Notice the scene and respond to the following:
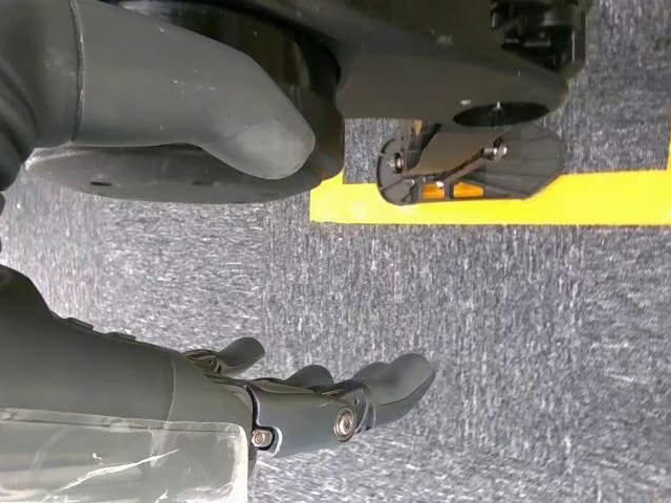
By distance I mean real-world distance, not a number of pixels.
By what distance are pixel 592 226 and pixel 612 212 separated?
3.2cm

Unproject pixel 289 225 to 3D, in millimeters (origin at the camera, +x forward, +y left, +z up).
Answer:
(968, 100, 55)

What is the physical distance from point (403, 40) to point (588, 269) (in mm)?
633

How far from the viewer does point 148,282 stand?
1216 millimetres

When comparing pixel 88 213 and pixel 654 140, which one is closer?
pixel 654 140

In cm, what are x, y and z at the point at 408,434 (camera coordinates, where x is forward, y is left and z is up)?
(84.0, -13.4, -34.0)

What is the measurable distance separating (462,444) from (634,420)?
10.23 inches

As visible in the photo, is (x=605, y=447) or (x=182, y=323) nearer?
(x=605, y=447)

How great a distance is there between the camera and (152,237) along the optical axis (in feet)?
3.95

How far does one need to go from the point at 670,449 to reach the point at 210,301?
0.91 metres

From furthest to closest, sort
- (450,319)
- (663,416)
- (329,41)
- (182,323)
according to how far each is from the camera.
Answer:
(182,323), (450,319), (663,416), (329,41)

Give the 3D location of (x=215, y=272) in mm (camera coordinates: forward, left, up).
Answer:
(1083, 293, -52)

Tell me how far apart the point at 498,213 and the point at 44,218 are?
1.49m

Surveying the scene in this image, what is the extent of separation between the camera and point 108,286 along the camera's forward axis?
1313 millimetres

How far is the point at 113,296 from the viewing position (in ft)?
4.27

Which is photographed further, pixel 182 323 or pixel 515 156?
pixel 182 323

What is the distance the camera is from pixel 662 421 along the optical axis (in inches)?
25.44

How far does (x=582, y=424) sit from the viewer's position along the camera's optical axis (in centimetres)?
69.6

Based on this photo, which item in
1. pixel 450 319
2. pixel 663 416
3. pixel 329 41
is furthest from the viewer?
pixel 450 319

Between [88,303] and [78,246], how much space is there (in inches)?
7.33

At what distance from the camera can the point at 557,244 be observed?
0.71 metres

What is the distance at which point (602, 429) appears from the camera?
682 millimetres

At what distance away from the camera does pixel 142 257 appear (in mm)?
1228
